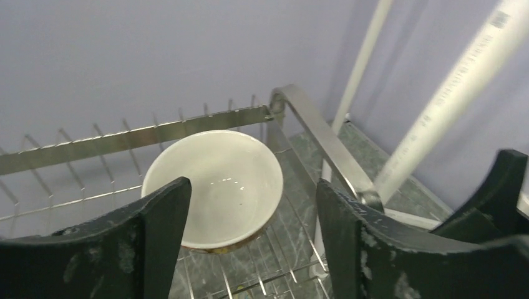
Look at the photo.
Need the left-right offset of the plain white bowl at (228, 164) wrt the fingertips. -> 3.0cm left
How much more forward travel do the fingers need to be level with the plain white bowl at (228, 164)? -> 7.9cm
